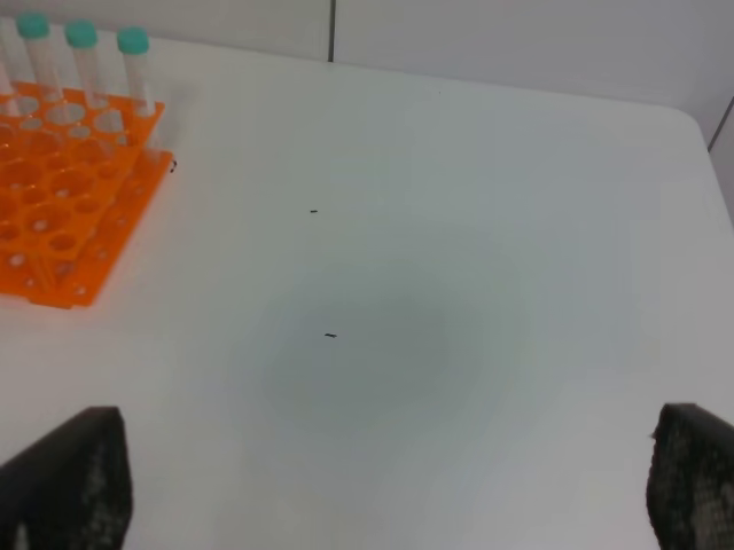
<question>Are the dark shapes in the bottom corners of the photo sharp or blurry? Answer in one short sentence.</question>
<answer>They look blurry and out of focus.</answer>
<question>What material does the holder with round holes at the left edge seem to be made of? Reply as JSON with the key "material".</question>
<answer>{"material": "plastic"}</answer>
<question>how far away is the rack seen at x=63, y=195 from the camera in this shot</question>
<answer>481 millimeters</answer>
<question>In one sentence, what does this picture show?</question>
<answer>A mostly bare white surface has an orange rack of clear tubes with teal caps at its upper left, while dark gripper fingers show in the two lower corners.</answer>
